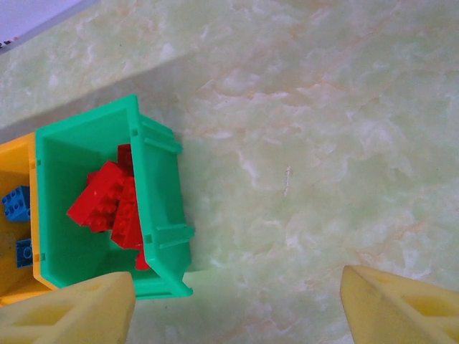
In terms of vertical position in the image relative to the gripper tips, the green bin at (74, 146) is further up.
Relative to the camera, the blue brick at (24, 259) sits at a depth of 33.3 cm.
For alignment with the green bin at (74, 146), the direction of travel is left.
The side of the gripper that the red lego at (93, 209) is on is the left.
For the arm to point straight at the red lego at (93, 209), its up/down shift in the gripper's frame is 6.7 cm down.
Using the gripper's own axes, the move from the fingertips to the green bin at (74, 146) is 17.2 cm to the left, 2.8 cm down and 21.5 cm forward.
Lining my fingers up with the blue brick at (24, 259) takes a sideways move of 25.2 cm to the left.
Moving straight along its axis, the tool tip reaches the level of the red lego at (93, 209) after 15.0 cm.
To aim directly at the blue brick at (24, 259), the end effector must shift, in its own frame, down.
